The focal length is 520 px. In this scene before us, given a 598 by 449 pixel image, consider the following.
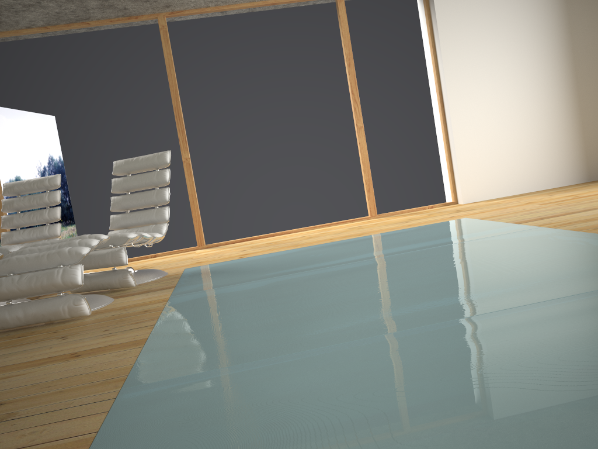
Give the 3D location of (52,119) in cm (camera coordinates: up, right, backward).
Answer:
(89, -247, -518)

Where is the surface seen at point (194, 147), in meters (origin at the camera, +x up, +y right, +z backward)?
(0.64, -1.08, -5.39)

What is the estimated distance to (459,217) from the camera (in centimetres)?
455

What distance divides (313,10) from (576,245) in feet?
12.6

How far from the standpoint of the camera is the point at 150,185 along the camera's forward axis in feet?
13.9

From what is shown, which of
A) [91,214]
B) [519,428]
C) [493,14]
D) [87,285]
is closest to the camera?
[519,428]

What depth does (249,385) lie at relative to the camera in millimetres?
1517

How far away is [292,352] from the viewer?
174 centimetres

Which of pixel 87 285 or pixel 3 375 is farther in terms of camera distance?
pixel 87 285

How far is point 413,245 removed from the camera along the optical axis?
3.48 m

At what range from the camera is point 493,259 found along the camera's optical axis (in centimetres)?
266

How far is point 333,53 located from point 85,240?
3481 mm

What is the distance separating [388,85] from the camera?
5.64m

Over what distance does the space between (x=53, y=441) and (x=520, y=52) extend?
5.79 m

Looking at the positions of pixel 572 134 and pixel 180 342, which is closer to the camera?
pixel 180 342

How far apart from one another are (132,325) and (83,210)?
312 centimetres

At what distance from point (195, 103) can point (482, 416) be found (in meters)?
4.75

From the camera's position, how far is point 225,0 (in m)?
5.22

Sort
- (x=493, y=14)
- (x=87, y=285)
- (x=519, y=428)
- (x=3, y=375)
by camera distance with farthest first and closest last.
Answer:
(x=493, y=14), (x=87, y=285), (x=3, y=375), (x=519, y=428)

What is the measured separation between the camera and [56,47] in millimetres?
5163

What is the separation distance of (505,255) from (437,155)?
3.19 m

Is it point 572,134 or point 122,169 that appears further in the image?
point 572,134

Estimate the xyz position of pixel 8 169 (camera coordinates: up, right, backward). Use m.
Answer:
(0.39, -2.89, -5.15)
